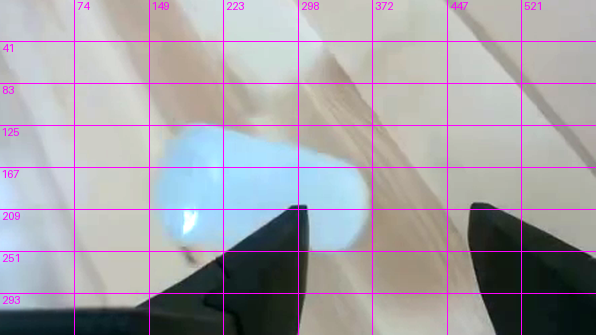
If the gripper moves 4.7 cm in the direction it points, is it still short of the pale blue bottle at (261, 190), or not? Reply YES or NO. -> YES
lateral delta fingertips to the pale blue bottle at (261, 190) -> 4.5 cm left, approximately.
